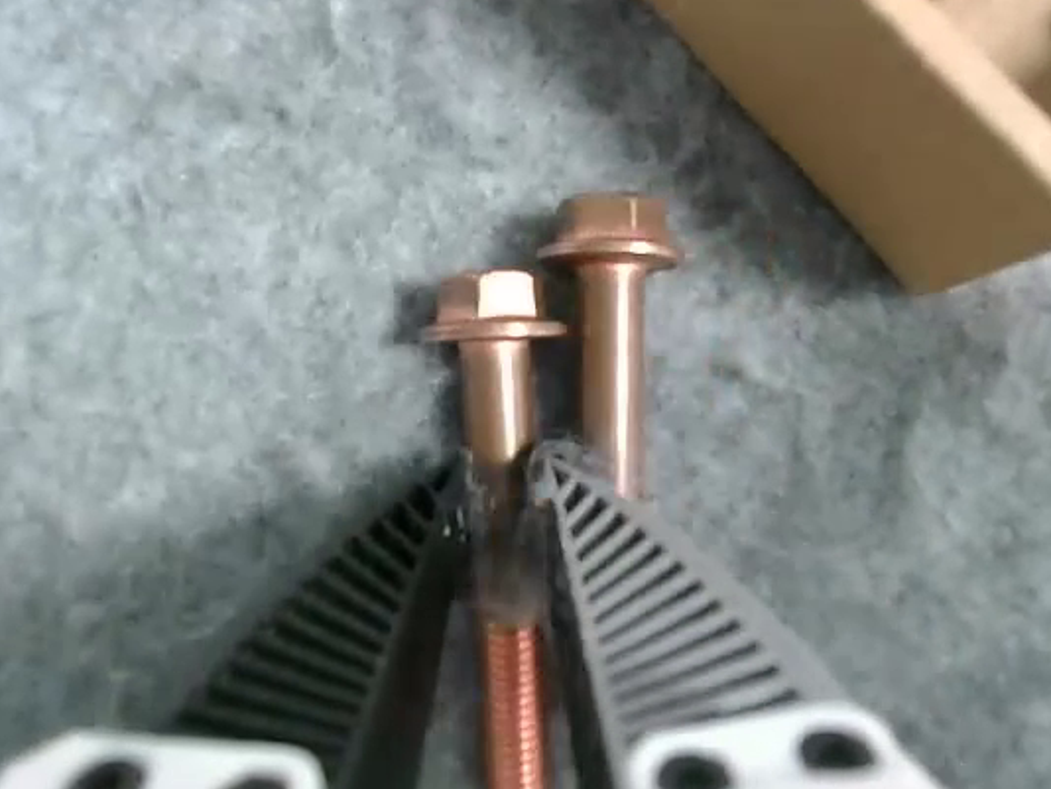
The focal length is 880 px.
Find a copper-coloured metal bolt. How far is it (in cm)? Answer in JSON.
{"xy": [613, 239], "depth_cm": 11.5}
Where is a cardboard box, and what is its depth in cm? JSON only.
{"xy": [967, 121], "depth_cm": 9.2}
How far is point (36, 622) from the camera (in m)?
0.123
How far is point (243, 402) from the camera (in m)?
0.125
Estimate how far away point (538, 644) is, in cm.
11.7
